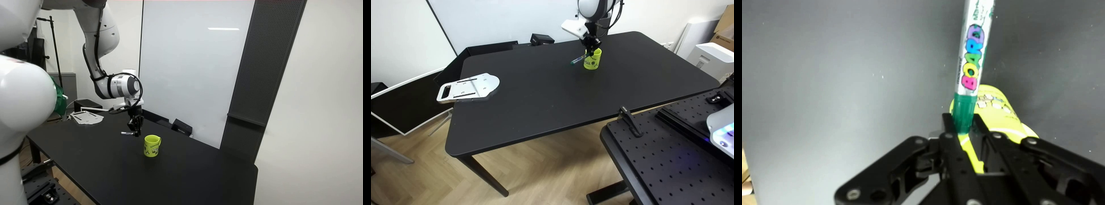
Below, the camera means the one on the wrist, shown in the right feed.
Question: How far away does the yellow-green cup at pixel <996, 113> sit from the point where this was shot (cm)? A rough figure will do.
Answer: Maybe 23 cm.

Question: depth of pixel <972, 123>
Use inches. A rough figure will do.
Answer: 6 in from the camera.

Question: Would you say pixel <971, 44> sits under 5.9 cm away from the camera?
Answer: no

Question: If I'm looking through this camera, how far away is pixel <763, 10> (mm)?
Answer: Its depth is about 243 mm.

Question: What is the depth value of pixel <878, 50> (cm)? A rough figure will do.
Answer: Looks like 26 cm.

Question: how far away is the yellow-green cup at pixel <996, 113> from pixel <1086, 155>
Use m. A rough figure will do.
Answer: 0.25 m or so.

